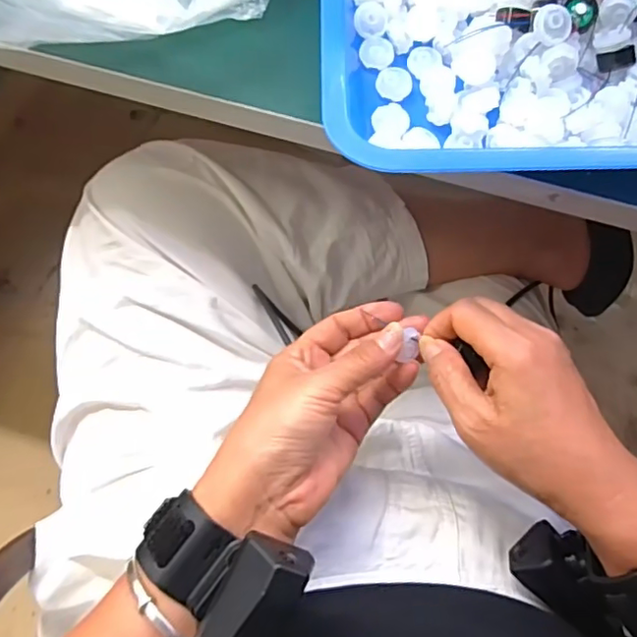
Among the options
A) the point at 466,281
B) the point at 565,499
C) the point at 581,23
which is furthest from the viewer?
the point at 466,281

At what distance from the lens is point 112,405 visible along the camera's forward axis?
1.400 ft

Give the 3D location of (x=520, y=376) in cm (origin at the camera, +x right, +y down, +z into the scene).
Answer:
(10.0, 2.8, 27.2)

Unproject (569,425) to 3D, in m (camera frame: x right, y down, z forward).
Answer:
(0.123, 0.052, 0.268)

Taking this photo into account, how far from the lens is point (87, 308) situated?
1.444 ft

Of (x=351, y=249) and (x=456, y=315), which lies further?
(x=351, y=249)

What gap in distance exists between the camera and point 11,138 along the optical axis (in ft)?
4.21

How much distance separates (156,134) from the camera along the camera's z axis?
58.22 inches

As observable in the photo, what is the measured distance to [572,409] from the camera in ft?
0.89

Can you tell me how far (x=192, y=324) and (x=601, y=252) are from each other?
1.229 feet

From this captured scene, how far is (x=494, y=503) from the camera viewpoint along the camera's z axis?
36.8cm

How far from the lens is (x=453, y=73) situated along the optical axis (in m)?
0.31

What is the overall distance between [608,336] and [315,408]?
0.51 meters

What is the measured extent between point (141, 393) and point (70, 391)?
0.208 feet

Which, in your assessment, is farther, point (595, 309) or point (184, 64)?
point (595, 309)

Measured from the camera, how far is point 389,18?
33.1 centimetres

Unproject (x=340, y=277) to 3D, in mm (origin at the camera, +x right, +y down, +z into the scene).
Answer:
(21, -37, 489)

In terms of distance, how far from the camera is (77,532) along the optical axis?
1.285 ft

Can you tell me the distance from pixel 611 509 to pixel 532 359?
0.08 meters

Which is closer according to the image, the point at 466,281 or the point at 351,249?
the point at 351,249

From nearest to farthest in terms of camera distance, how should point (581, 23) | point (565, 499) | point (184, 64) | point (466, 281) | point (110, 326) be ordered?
point (565, 499)
point (581, 23)
point (184, 64)
point (110, 326)
point (466, 281)

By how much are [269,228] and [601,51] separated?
10.47 inches

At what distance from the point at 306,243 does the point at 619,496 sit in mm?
298
